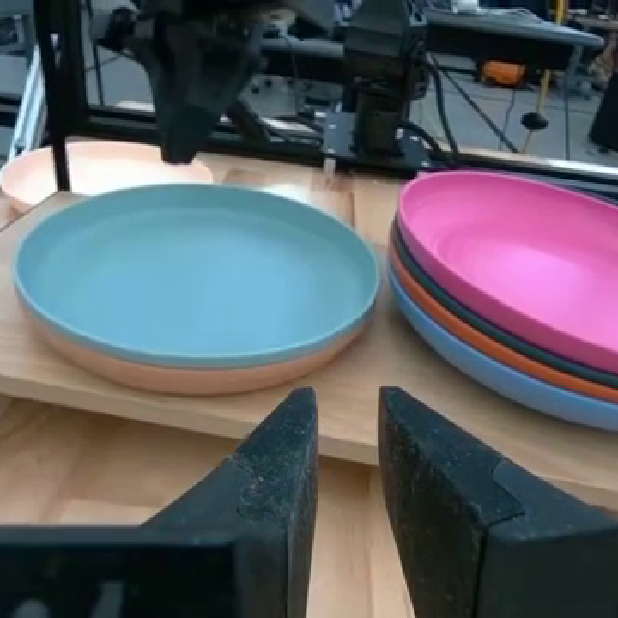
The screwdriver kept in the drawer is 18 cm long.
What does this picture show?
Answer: Two stacks of colourful round plates sit on a wooden board, with dark gripper jaws in front and robotic equipment in a workspace behind.
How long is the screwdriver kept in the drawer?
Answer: The screwdriver is 18 cm long.
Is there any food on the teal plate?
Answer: No, the teal plate is empty.
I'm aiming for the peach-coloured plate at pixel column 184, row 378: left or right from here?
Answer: Left, no doubt.
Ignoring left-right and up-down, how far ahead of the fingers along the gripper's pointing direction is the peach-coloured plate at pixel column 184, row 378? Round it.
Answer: 0.11 m ahead.
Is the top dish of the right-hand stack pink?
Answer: Yes, it's pink.
